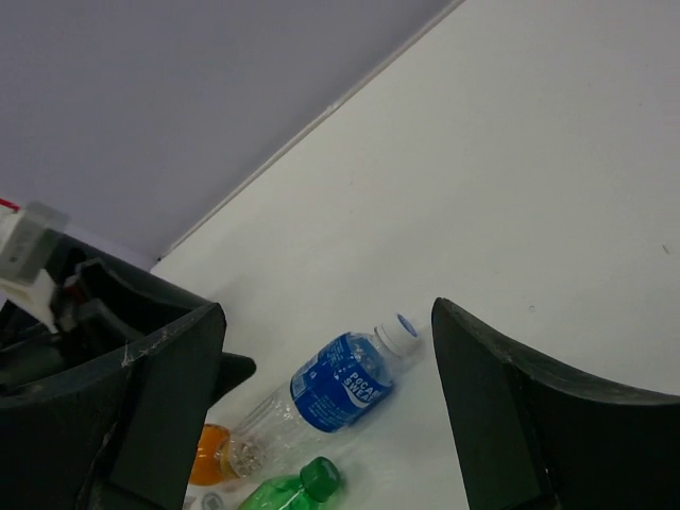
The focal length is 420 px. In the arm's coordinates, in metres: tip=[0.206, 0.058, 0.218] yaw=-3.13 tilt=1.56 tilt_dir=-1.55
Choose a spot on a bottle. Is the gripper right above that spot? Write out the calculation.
Bottle: pixel (353, 372)
Where the gripper would land: (558, 433)
Offset right in the image ≈ -0.123 m
Offset up in the image ≈ 0.062 m
Image right, in the arm's axes = (cos(yaw), sin(yaw)) = (cos(-3.13), sin(-3.13)) = (-1.000, -0.012)
Image up, in the arm's axes = (-sin(yaw), cos(yaw)) = (0.012, -1.000)
Move = offset right * image right + offset up * image up = -0.123 * (-1.000, -0.012) + 0.062 * (0.012, -1.000) = (0.124, -0.061) m
New position = tip + move = (0.206, 0.058) + (0.124, -0.061) = (0.330, -0.003) m
Length of the move = sqrt(0.124^2 + (-0.061)^2) = 0.138 m
Lined up (within 0.02 m)? 0.138 >= 0.02, so no
